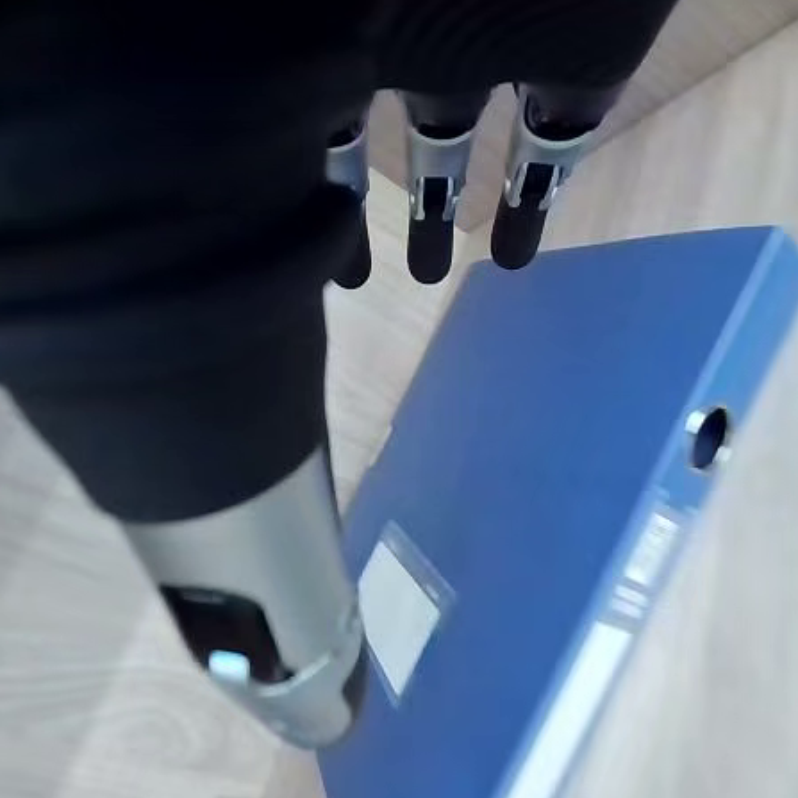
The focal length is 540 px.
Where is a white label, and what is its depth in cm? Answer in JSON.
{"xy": [656, 545], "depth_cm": 20.7}
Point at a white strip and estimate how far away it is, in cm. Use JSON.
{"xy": [572, 711], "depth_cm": 20.3}
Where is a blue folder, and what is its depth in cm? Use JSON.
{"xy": [523, 509], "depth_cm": 26.1}
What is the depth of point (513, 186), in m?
0.143
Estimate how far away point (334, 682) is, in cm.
7.4
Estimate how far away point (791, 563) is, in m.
0.168
